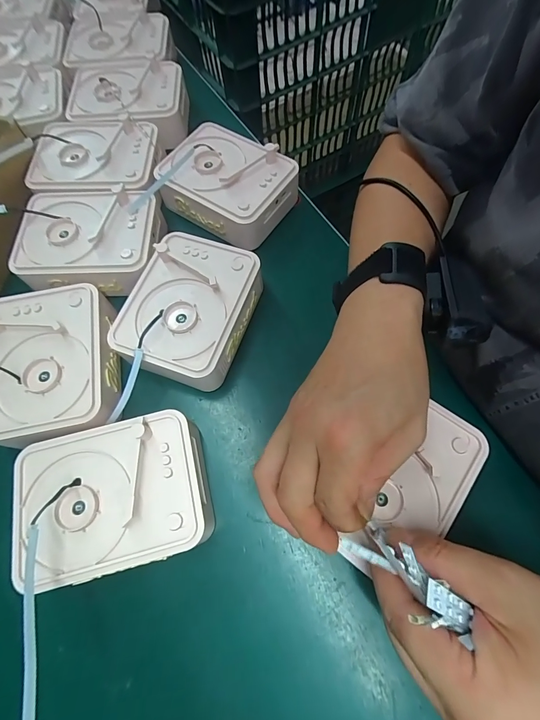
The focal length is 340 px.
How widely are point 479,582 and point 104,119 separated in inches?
19.96

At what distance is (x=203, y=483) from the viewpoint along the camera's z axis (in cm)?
24.9

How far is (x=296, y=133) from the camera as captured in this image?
2.097ft

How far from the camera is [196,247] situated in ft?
1.008

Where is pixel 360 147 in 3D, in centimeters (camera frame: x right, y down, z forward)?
(20.6, -48.3, 76.6)

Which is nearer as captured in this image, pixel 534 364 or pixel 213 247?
pixel 534 364

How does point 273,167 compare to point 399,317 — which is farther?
point 273,167

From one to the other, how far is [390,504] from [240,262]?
224mm

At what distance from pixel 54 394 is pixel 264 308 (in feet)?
0.642

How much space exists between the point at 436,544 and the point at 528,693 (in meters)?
0.061

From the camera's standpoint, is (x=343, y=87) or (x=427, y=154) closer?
(x=427, y=154)

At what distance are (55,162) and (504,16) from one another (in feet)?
1.271

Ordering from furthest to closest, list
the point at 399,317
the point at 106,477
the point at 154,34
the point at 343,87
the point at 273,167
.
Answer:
the point at 343,87
the point at 154,34
the point at 273,167
the point at 106,477
the point at 399,317

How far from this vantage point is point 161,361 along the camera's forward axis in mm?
269

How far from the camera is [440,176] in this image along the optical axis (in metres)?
0.268

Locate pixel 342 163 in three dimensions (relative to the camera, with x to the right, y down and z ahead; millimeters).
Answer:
(168, -456, 783)

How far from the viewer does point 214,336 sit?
0.272 meters

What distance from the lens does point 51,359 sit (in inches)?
10.63

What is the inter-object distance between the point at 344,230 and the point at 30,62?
0.807 meters

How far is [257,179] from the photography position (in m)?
0.334

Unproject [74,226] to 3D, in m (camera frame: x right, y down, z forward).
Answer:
(-0.183, -0.125, 0.316)

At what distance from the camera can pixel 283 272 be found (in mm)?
347

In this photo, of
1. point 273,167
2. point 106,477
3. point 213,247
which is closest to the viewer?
point 106,477
